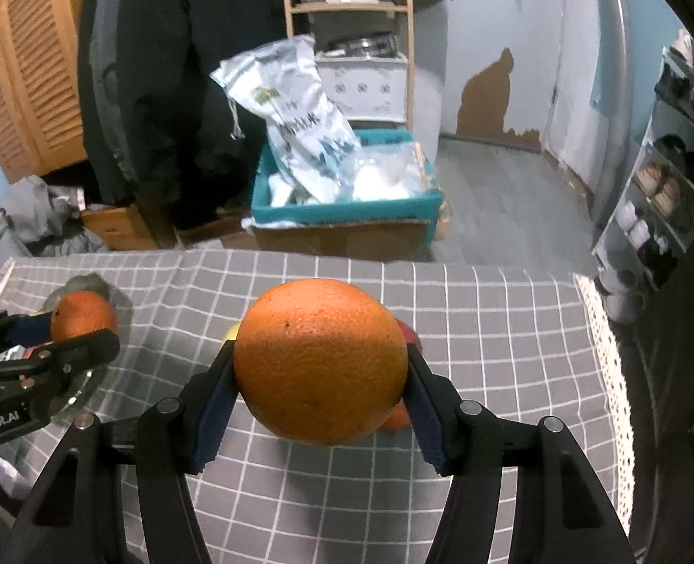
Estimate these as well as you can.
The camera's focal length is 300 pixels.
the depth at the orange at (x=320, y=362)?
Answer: 0.083 m
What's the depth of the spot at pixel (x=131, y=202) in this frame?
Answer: 0.735 m
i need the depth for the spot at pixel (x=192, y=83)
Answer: 0.459 m
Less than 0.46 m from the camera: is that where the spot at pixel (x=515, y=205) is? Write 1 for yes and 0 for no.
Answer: 0
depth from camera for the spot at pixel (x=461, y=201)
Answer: 1.104 m
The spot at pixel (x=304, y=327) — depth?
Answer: 0.087 m
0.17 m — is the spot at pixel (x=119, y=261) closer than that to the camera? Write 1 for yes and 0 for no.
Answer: 0
